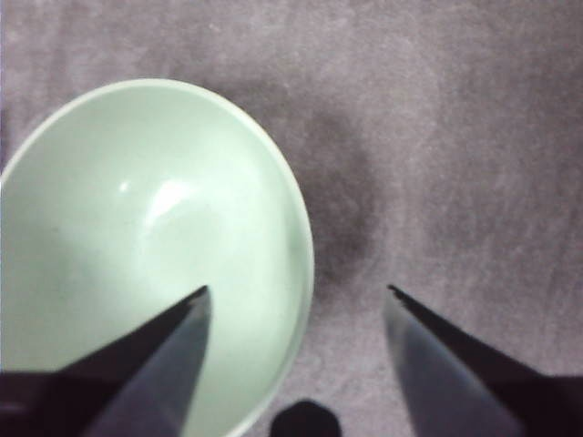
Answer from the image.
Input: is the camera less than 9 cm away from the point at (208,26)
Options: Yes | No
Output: No
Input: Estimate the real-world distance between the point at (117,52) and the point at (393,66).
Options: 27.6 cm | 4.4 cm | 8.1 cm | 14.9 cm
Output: 14.9 cm
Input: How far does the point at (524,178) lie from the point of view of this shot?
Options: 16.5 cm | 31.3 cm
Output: 16.5 cm
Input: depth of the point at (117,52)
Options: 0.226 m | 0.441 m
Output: 0.226 m
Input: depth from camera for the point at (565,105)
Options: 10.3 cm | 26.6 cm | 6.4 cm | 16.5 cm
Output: 16.5 cm
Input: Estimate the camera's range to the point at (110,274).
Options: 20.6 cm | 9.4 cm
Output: 20.6 cm
